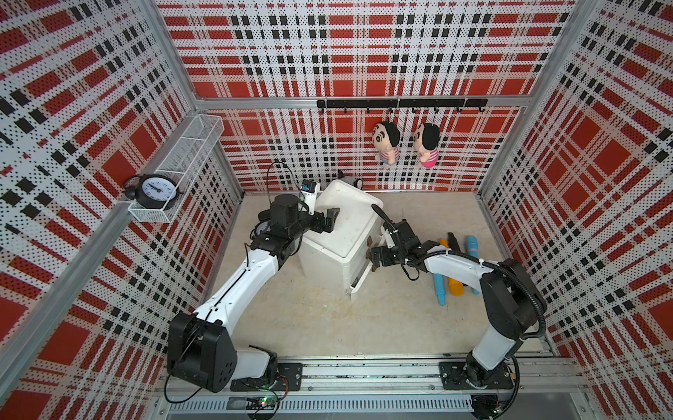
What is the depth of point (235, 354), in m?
0.45
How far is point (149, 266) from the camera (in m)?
0.72
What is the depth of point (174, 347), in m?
0.41
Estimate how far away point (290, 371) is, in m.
0.75
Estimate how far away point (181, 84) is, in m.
0.84
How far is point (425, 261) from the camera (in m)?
0.65
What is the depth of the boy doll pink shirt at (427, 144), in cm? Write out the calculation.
Real size ≈ 16.9 cm
Endpoints: (427, 122), (427, 167)
Apparent size = 167 − 122 = 45 px
Focal length ≈ 260 px
Distance = focal length × real size / apparent size = 260 × 16.9 / 45 = 97.6 cm
